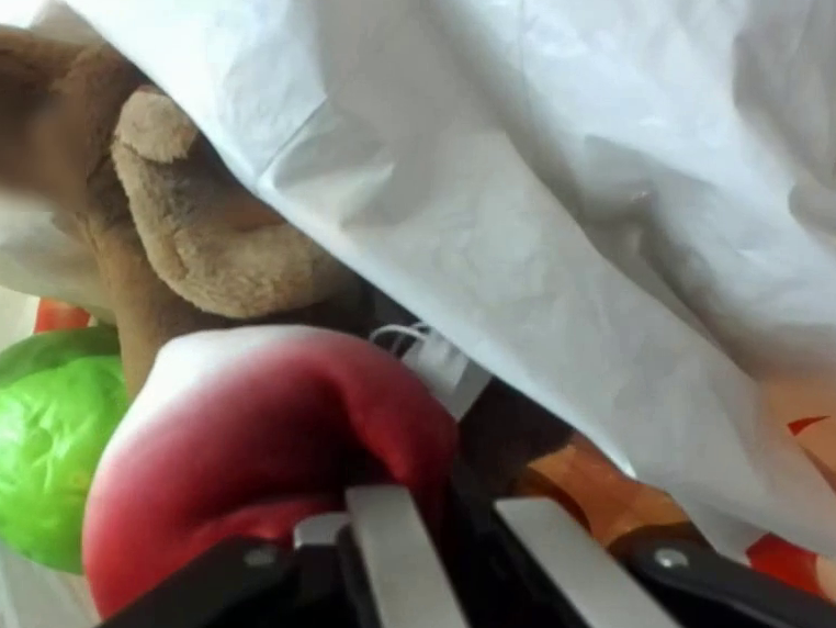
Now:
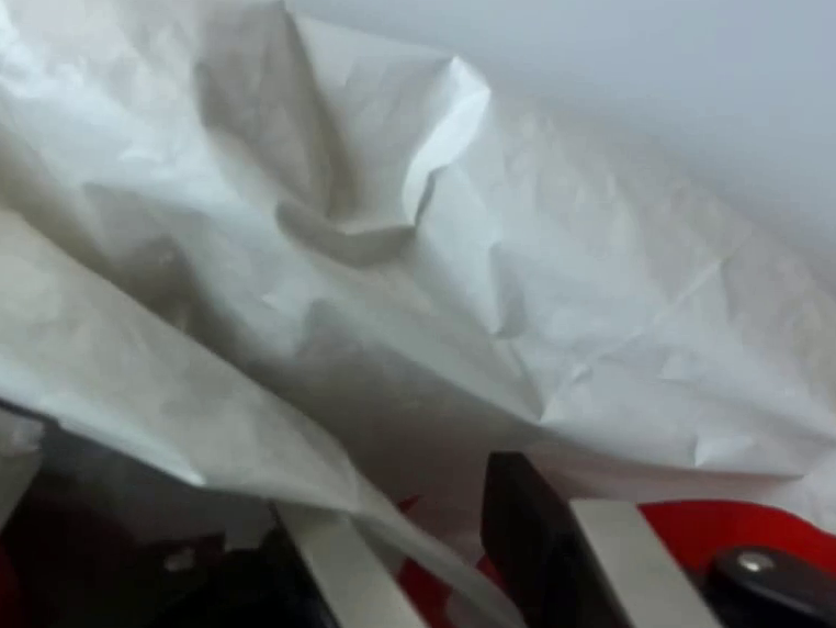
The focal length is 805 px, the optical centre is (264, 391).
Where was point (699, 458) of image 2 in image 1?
out of view
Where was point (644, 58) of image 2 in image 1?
out of view
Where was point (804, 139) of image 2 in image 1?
out of view
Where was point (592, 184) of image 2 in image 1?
out of view
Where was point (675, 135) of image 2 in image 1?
out of view
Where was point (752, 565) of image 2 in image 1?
on the gripper
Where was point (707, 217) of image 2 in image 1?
out of view
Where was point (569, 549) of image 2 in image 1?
on the gripper
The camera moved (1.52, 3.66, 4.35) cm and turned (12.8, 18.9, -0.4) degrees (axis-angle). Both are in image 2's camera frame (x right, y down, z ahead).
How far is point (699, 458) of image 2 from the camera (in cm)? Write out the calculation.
In image 1: out of view, so can't triangulate
Depth by eye ≈ 13.9 cm
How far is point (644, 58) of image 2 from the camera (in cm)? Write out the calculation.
In image 1: out of view, so can't triangulate
Depth by eye ≈ 17.2 cm
